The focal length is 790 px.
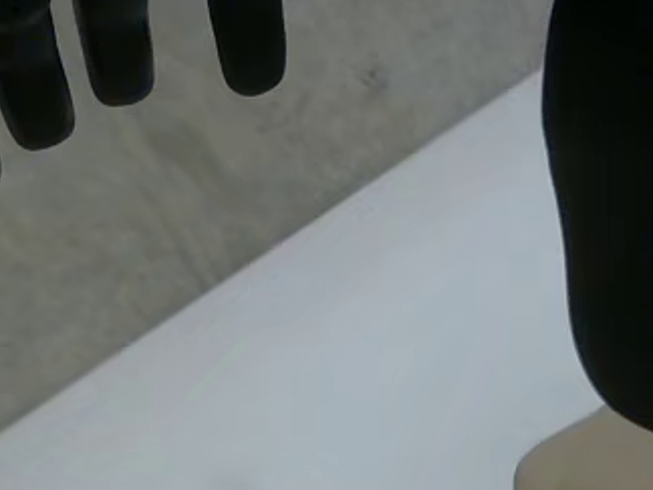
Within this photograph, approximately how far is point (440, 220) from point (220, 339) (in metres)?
0.16

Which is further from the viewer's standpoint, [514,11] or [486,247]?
[514,11]

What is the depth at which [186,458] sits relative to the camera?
369 millimetres

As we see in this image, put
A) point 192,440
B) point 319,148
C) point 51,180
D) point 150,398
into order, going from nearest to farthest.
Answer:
1. point 192,440
2. point 150,398
3. point 51,180
4. point 319,148

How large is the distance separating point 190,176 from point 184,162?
1.2 cm

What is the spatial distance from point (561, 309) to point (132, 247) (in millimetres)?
344

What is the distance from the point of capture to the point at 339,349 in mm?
402

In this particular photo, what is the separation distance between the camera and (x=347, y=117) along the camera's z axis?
67.9 cm

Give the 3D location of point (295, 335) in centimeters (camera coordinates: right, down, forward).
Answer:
(-1.8, 5.2, 44.6)

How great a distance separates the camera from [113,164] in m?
0.57

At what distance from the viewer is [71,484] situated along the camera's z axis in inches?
15.68

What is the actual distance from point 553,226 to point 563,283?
0.07 meters

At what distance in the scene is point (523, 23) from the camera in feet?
2.55

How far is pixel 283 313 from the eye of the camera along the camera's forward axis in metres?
0.49

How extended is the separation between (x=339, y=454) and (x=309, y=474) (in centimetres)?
1.5

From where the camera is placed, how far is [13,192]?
1.762 feet

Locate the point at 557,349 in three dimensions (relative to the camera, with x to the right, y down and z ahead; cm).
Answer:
(8.9, 4.1, 31.4)

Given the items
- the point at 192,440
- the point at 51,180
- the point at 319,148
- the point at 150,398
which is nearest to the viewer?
the point at 192,440

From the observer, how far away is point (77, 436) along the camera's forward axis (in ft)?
1.50

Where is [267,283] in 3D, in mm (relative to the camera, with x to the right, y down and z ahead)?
(-43, 28, 563)

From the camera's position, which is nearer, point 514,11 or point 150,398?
point 150,398

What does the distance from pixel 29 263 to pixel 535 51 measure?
51.1 cm

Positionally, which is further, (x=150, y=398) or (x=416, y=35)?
(x=416, y=35)
